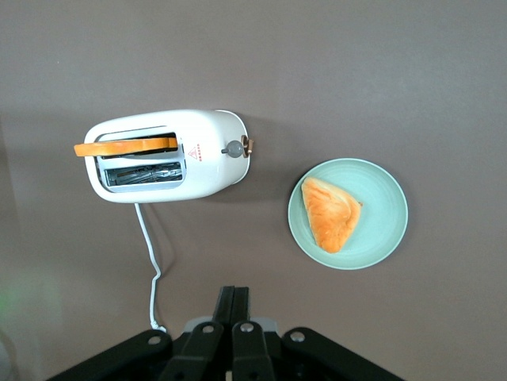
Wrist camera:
What would the coordinates of the triangular pastry be in the camera's reference frame (x forward, y left, z up), in cm?
(50.3, -12.6, -3.2)
x, y, z in cm of the toaster relative to the camera (x forward, y left, z up)?
(43.2, 11.5, 5.1)
